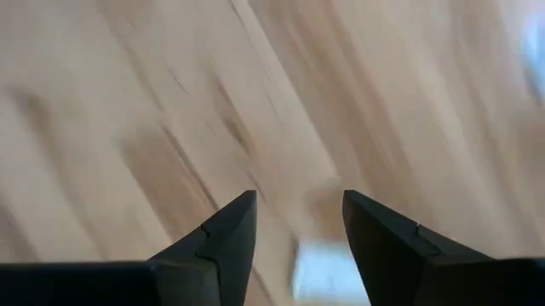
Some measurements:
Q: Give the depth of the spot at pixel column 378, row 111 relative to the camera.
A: I'd say 20.1cm.
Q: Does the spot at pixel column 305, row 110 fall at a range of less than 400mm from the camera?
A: Yes
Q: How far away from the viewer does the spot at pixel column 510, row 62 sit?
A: Close to 20.2cm.
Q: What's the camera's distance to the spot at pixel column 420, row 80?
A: Around 20.1cm.
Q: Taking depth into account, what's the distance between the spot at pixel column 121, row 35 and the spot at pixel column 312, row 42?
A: Straight line: 13.6cm.
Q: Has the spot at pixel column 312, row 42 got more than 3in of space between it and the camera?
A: Yes
